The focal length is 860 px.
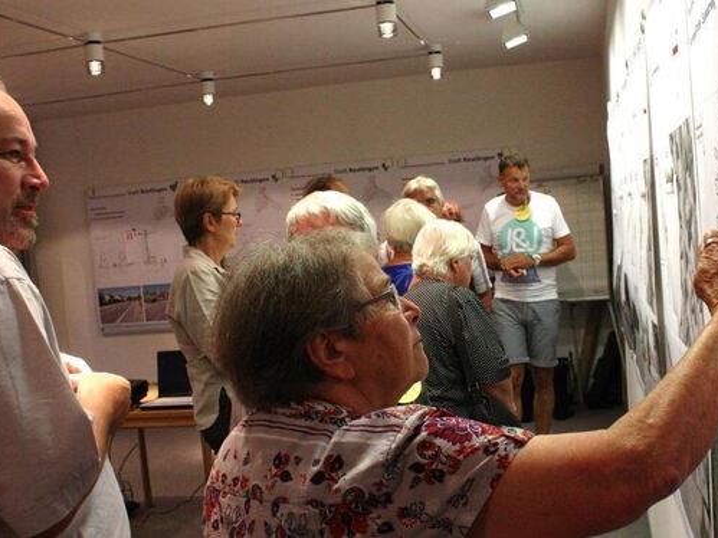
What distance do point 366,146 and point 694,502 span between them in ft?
17.9

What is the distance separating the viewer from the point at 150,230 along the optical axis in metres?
7.63

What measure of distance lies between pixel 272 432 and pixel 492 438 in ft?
0.94

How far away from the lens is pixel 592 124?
21.6ft

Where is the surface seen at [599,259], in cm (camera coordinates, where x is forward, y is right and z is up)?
(644, 178, 7)

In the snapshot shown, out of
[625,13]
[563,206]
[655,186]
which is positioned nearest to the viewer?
[655,186]

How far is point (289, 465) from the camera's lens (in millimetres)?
1049

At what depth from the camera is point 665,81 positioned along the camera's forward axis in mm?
1818

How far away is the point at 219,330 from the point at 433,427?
0.37 metres

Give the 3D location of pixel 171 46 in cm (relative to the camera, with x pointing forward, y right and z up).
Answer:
(490, -107, 127)

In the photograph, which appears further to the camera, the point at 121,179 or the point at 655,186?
the point at 121,179

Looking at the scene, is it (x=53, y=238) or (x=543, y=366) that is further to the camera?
(x=53, y=238)

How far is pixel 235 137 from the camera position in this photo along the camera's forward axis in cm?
736

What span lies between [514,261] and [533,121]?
1.98m

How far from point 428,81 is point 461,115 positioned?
15.2 inches

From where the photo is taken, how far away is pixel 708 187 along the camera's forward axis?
1.32 metres

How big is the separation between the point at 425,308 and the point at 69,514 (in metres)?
1.54

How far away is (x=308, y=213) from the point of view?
2559 mm

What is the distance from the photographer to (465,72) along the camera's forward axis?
22.4ft

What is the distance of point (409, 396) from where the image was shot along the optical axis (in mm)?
1979

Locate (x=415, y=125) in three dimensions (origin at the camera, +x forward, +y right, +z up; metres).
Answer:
(6.97, 0.45, 1.15)

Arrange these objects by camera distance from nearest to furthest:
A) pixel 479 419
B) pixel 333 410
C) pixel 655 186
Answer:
pixel 333 410 → pixel 655 186 → pixel 479 419
